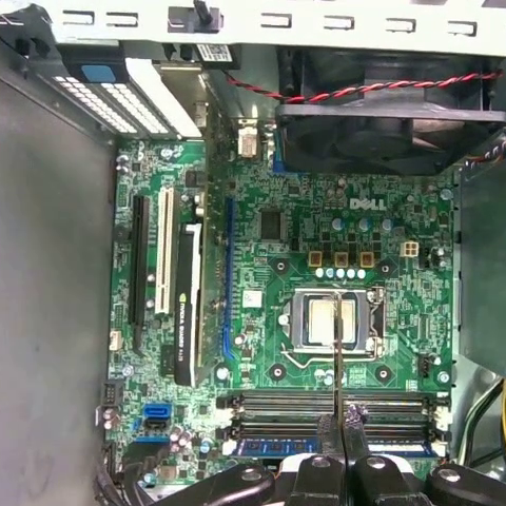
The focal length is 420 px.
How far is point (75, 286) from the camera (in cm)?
25.5
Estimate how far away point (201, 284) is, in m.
0.23
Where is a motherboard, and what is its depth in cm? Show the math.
Pixel: (236, 250)
Edge pixels: (111, 309), (451, 313)
Size in the image = √((451 - 111)² + (313 - 309)²) = 340 px
Physical size ≈ 24.4 cm
Depth = focal length · physical size / size in the image = 420 · 24.4 / 340 = 30.1 cm
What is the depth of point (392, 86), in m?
0.15
